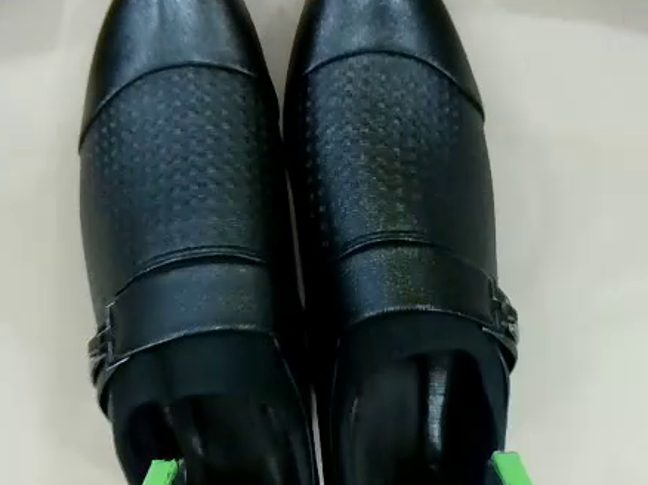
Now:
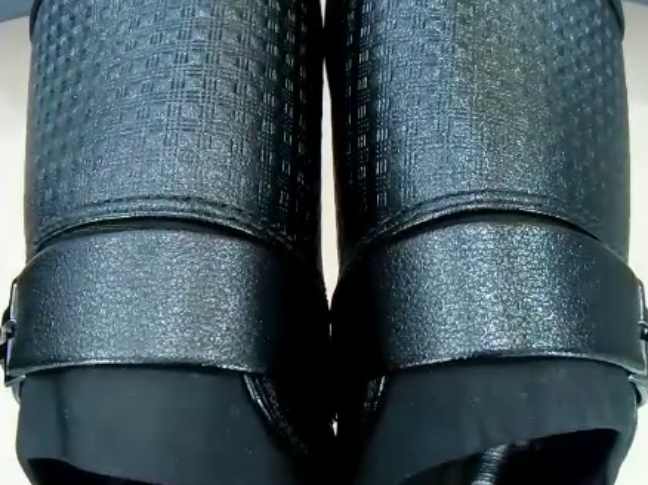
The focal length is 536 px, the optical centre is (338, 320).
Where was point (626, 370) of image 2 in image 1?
on the gripper
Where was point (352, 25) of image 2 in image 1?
moved
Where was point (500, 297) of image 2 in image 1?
moved
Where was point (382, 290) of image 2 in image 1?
moved
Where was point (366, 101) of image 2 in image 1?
moved
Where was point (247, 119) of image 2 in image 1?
moved
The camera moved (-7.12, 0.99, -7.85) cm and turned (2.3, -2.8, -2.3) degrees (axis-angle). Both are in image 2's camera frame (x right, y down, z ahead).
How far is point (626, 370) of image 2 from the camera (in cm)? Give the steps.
In image 1: it moves with the camera, so can't triangulate
Estimated depth ≈ 10.0 cm
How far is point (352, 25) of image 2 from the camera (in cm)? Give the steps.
In image 1: it moved, so can't triangulate
Estimated depth ≈ 10.7 cm
